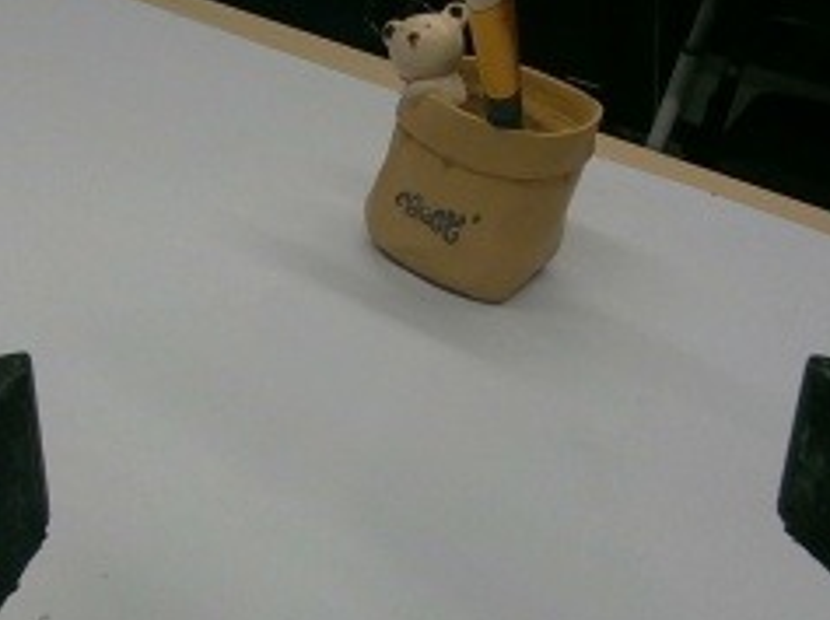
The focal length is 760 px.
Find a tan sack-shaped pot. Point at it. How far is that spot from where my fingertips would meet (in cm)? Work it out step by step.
Where the fingertips would meet: at (405, 376), depth ≈ 11.2 cm
Tan sack-shaped pot: at (474, 190), depth ≈ 28.8 cm
Forward = object depth - fingertip depth = 28.8 - 11.2 = 17.6 cm
Right of the fingertips ≈ 4.0 cm
Down from the fingertips ≈ -6.0 cm
Distance = √(forward² + right² + down²) = √(17.6² + 4.0² + (-6.0)²) = 19.0 cm
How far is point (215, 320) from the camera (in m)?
0.291
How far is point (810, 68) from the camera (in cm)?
141.8
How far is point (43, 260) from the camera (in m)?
0.309
